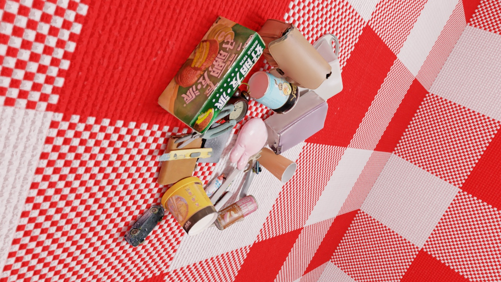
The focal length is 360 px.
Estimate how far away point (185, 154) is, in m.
0.871
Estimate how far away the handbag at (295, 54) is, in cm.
89.6
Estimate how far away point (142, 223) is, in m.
0.900
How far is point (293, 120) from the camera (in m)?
1.106
